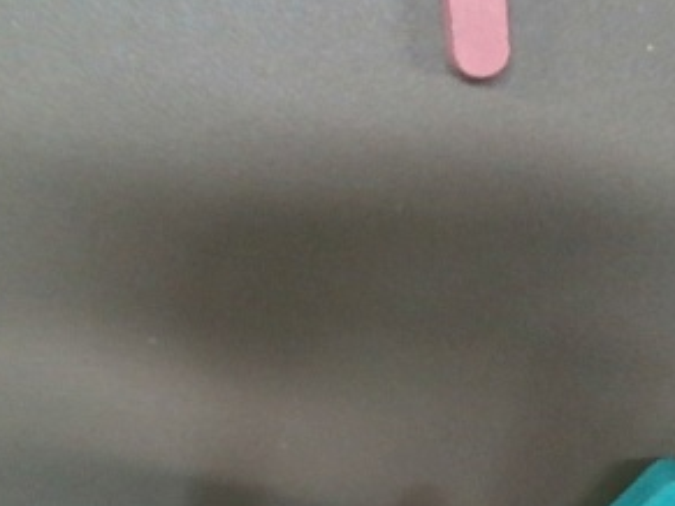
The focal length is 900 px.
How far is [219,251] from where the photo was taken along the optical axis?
0.478ft

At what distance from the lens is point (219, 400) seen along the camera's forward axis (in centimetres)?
15.2

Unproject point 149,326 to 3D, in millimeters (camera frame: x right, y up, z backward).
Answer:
(-31, -12, -149)

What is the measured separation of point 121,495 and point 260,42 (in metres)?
0.080

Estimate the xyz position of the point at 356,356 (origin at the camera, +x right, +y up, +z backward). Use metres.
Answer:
(0.003, -0.017, -0.150)

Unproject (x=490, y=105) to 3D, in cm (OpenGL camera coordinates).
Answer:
(2.4, 2.3, -14.0)

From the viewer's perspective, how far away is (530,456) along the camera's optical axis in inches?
6.10

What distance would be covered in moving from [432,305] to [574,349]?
2.6 centimetres

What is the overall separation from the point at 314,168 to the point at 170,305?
1.28 inches

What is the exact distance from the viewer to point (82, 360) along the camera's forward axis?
15.0cm

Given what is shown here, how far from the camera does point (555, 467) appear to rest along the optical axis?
0.156m

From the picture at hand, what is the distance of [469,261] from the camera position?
146 millimetres

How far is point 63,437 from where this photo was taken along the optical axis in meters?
0.153

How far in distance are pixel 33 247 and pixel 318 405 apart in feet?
0.173

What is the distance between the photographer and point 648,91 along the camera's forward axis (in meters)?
0.140

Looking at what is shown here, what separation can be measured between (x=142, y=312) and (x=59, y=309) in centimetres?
1.3

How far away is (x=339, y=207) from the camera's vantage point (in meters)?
0.144

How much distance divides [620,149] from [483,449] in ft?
0.183
